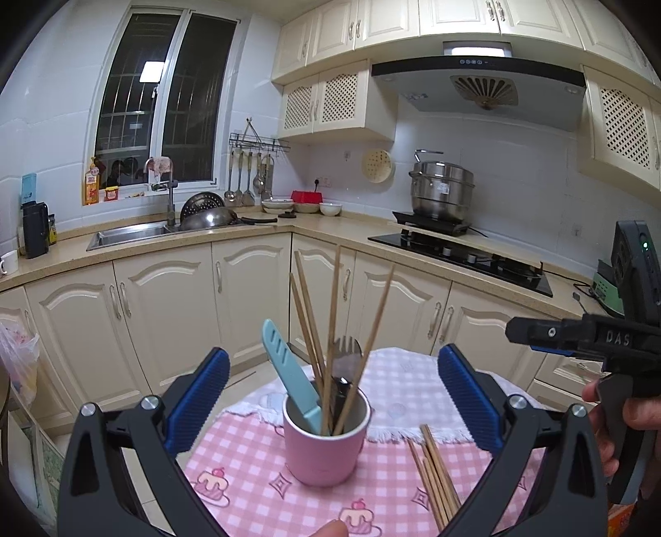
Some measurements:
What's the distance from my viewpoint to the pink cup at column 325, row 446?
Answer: 0.178 metres.
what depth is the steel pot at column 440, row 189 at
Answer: 0.926 metres.
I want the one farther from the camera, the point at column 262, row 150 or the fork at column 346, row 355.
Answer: The point at column 262, row 150.
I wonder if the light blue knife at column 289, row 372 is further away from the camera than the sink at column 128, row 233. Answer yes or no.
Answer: No.
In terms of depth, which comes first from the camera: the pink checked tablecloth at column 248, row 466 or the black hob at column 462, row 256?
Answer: The pink checked tablecloth.
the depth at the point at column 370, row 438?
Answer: 0.278 metres.
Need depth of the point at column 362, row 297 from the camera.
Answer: 1.047 metres.
